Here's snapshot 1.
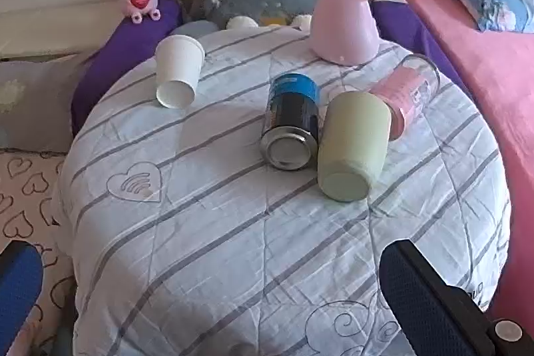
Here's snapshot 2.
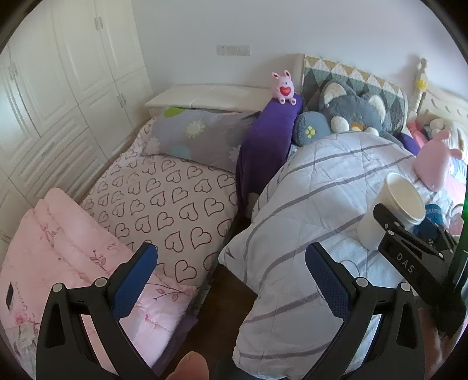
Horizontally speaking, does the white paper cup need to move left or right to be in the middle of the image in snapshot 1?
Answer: right
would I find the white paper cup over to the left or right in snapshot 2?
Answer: right
